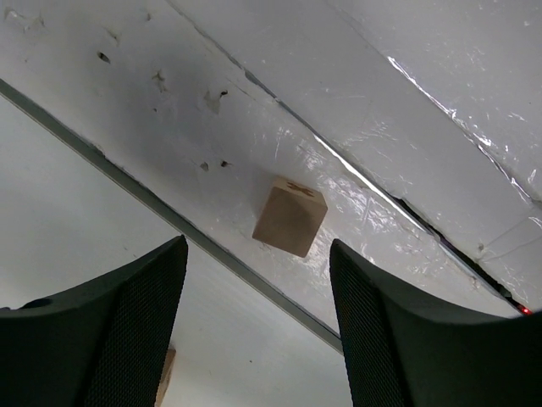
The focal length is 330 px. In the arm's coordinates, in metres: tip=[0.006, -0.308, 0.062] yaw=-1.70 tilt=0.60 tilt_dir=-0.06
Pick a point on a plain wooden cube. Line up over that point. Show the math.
Plain wooden cube: at (290, 220)
Where the gripper would land: (260, 228)
Gap right in the picture: about 0.015 m
Gap up in the picture: about 0.005 m
Picture right, in the arm's axes = (cos(yaw), sin(yaw)) = (cos(-1.70), sin(-1.70)) = (-0.129, -0.992)
Picture up, in the arm's axes = (-sin(yaw), cos(yaw)) = (0.992, -0.129)
Move = gap right * picture right + gap up * picture up = 0.015 * (-0.129, -0.992) + 0.005 * (0.992, -0.129) = (0.003, -0.016) m
Target = tip + move = (0.006, -0.308) + (0.003, -0.016) = (0.009, -0.324) m
Distance to move = sqrt(0.003^2 + (-0.016)^2) = 0.016 m
Lined up before the move (within 0.02 m)? 0.016 < 0.02, so yes
